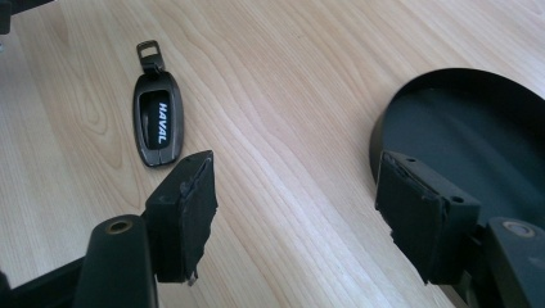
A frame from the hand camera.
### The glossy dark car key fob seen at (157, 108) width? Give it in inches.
1.5 inches

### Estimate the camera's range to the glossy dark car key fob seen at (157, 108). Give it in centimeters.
23.8 centimeters

